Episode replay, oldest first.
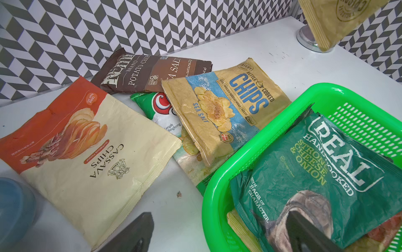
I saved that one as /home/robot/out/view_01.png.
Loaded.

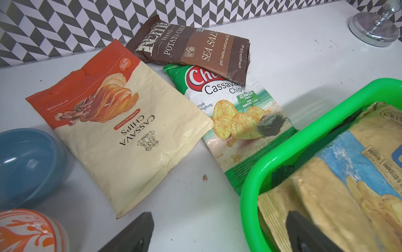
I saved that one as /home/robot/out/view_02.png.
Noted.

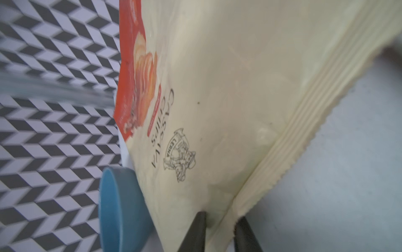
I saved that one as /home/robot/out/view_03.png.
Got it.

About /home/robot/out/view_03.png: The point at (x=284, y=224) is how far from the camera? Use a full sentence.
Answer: The photo places the point at (x=284, y=224) at a depth of 0.082 metres.
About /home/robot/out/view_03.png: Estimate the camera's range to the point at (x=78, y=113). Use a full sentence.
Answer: The distance from the camera to the point at (x=78, y=113) comes out to 0.298 metres.
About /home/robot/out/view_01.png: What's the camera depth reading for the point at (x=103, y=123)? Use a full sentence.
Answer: The depth at the point at (x=103, y=123) is 0.264 metres.
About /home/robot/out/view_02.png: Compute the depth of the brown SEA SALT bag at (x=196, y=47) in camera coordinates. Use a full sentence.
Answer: In camera coordinates, the brown SEA SALT bag at (x=196, y=47) has a depth of 0.303 metres.
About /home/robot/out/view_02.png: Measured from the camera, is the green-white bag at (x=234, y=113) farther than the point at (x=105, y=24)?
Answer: No.
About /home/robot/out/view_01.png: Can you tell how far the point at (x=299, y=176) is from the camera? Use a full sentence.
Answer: The camera is separated from the point at (x=299, y=176) by 0.227 metres.
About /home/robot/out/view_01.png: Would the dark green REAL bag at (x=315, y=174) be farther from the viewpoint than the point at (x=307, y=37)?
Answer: No.
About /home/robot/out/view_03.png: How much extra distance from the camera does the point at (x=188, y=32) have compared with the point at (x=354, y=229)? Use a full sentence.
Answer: The point at (x=188, y=32) is more remote from the camera than the point at (x=354, y=229) by 0.027 metres.
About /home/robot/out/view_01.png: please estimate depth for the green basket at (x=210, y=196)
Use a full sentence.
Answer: The green basket at (x=210, y=196) appears at a camera distance of 0.185 metres.
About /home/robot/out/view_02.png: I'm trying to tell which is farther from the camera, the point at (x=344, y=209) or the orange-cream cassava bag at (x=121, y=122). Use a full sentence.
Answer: As for the point at (x=344, y=209) and the orange-cream cassava bag at (x=121, y=122), the farther away is the orange-cream cassava bag at (x=121, y=122).
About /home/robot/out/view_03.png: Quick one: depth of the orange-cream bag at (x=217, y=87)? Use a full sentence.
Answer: In camera coordinates, the orange-cream bag at (x=217, y=87) has a depth of 0.079 metres.
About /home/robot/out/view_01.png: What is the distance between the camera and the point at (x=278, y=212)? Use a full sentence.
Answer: Measured from the camera, the point at (x=278, y=212) is 0.203 metres away.
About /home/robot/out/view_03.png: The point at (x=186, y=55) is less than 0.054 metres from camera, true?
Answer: No.
